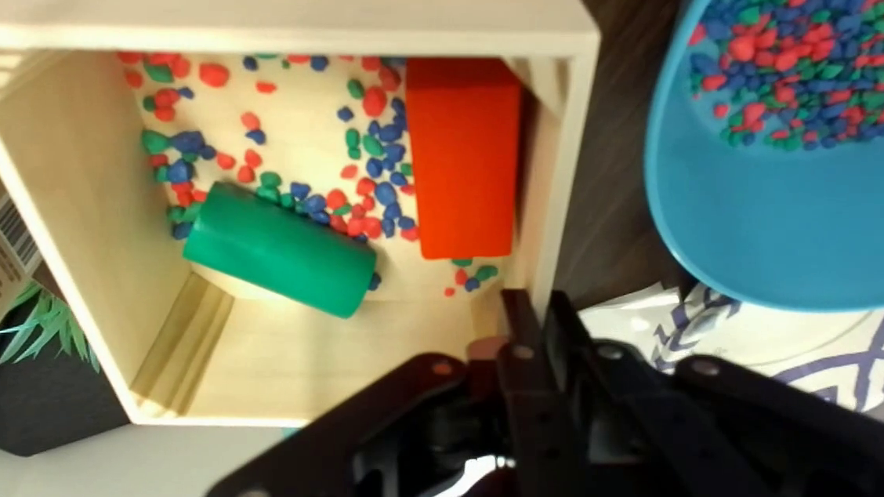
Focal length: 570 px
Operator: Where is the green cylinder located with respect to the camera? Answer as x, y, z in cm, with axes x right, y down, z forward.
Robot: (-5.9, -0.8, 19.7)
